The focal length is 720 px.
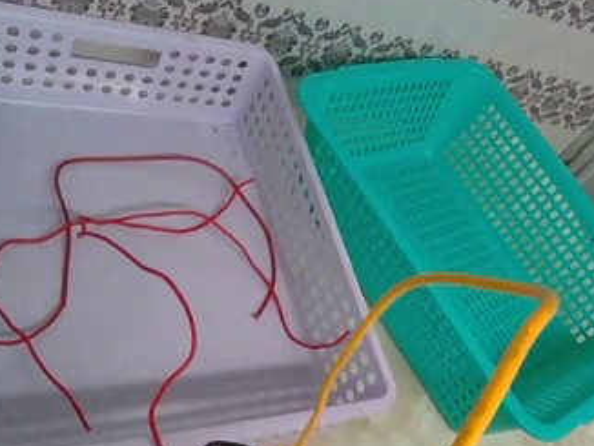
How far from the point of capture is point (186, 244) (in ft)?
1.91

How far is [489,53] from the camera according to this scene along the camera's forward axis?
0.75 m

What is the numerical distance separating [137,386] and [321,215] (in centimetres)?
18.4

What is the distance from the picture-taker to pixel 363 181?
0.56 metres

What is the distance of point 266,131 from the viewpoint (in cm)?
63.4

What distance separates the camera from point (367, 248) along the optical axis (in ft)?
1.92

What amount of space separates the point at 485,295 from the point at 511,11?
0.919 feet

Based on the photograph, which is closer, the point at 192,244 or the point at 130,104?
the point at 192,244

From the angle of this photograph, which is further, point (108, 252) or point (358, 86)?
point (358, 86)

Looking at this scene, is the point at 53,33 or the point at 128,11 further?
the point at 128,11

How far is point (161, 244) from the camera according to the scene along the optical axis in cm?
57.3

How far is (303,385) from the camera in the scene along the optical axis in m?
0.55

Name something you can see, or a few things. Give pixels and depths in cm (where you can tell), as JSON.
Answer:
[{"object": "yellow cable", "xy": [481, 410]}, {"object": "black cables", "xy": [230, 445]}, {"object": "lavender basket", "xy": [312, 224], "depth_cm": 56.6}, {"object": "red cable", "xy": [82, 219]}]

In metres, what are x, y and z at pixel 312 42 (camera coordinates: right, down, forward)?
(0.016, -0.165, 0.688)

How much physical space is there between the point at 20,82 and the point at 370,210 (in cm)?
28.3

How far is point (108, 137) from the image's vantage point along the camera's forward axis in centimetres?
61.5

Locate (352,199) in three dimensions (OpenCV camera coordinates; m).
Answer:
(0.045, -0.018, 0.578)

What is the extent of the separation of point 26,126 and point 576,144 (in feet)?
2.16
